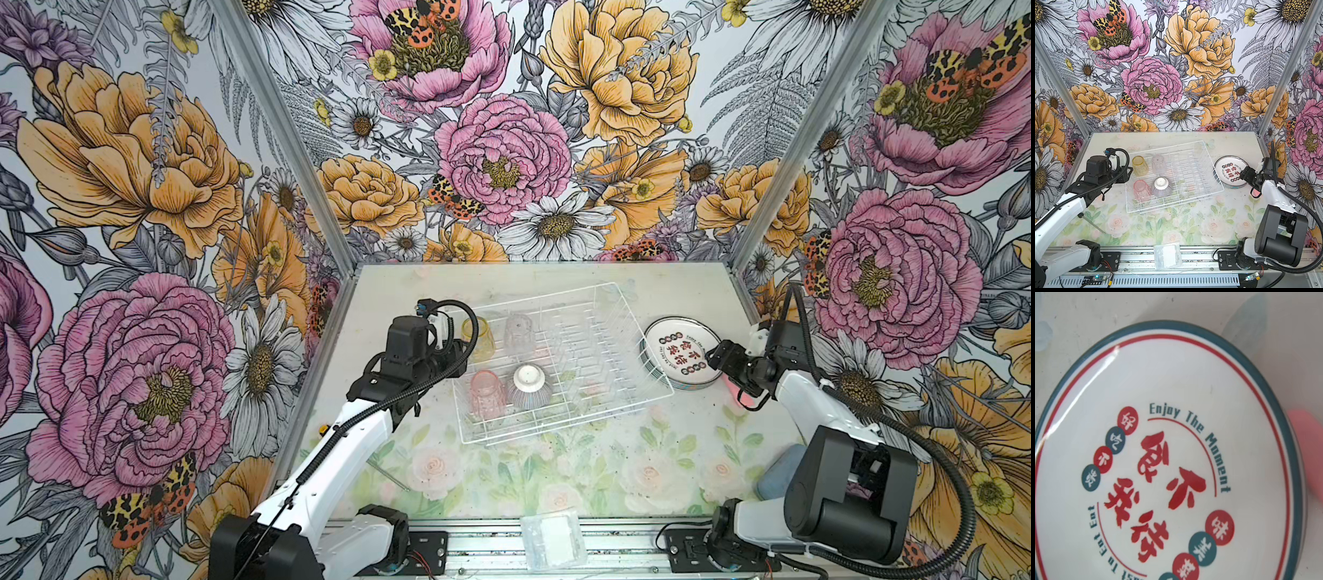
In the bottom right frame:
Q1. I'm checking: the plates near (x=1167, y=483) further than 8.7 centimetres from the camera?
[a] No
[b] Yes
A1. [b]

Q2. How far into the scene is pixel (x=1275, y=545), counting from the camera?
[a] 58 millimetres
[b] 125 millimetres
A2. [b]

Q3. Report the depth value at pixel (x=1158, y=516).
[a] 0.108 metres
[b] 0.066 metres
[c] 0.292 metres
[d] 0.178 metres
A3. [d]

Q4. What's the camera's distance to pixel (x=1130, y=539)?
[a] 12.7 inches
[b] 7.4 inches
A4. [b]

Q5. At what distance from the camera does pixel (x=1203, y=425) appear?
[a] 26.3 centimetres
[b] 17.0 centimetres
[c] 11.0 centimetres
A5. [b]

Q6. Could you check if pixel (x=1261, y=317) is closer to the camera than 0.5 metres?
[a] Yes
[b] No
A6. [a]

